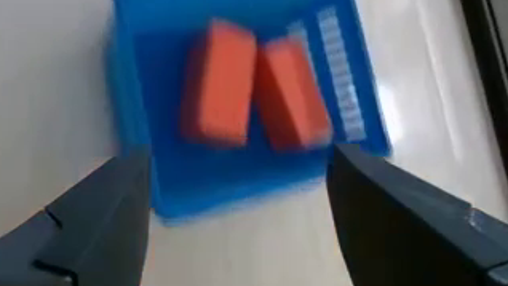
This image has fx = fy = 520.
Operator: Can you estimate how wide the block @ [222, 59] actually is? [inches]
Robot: 1.4
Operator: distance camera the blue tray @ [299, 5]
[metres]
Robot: 0.316
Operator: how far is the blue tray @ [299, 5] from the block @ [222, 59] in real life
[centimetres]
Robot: 6.6
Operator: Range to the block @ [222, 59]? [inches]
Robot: 11.3
